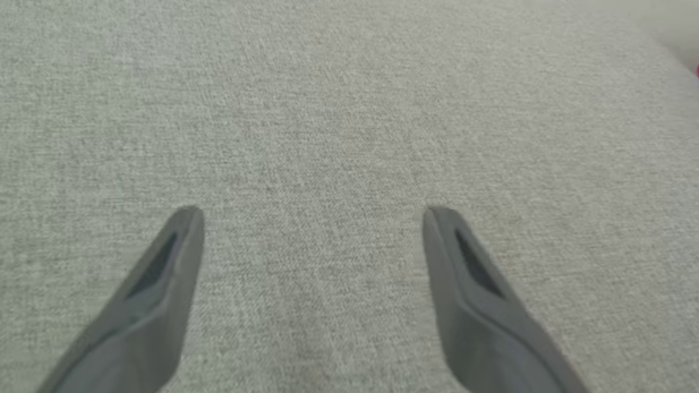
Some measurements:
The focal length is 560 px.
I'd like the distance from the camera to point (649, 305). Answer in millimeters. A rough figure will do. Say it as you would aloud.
one hundred ninety-seven millimetres
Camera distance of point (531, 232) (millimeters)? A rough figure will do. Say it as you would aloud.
one hundred ninety-eight millimetres
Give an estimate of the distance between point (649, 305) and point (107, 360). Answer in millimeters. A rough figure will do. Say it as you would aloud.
one hundred eighty-five millimetres
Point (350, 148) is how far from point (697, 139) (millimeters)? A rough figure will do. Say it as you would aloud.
two hundred one millimetres
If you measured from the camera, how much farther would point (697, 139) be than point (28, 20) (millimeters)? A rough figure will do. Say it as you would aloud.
one hundred six millimetres
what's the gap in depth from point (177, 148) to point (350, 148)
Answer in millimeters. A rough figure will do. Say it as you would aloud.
twenty-six millimetres
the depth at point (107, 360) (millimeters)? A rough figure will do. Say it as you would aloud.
seventy millimetres
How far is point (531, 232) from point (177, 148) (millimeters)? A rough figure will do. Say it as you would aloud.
one hundred twenty-three millimetres
